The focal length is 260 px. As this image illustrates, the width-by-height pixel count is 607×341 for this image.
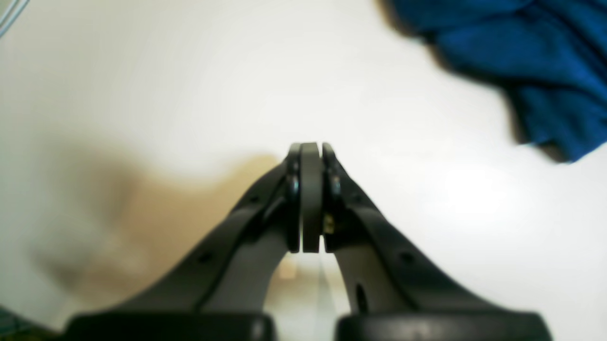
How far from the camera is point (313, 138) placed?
6.12 inches

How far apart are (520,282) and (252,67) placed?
0.642 ft

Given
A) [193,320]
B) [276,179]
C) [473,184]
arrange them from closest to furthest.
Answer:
[193,320] → [276,179] → [473,184]

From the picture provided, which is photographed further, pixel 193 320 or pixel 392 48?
pixel 392 48

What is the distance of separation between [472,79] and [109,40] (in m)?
0.239

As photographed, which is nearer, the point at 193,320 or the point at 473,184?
the point at 193,320

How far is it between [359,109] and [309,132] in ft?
0.107

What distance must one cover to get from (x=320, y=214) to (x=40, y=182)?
21.0cm

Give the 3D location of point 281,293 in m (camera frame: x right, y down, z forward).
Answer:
(-0.016, 0.071, 0.153)

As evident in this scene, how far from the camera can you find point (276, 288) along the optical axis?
15.4 cm

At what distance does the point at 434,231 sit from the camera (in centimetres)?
14.3

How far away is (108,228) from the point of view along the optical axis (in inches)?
6.63

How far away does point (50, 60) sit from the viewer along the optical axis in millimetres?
187

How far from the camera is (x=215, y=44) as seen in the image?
168 millimetres

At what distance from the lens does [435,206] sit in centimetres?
14.4

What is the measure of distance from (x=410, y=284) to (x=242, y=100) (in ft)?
0.470

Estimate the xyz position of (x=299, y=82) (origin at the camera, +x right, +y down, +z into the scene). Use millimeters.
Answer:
(-5, -56, 159)

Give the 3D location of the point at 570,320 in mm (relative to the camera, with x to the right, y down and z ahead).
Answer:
(134, 75, 128)

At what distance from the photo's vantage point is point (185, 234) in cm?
15.9

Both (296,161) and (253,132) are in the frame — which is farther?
(253,132)

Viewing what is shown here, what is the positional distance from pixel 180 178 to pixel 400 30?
16.4 centimetres

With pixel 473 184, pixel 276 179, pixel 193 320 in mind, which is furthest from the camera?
pixel 473 184

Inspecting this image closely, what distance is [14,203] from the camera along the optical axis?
0.180m
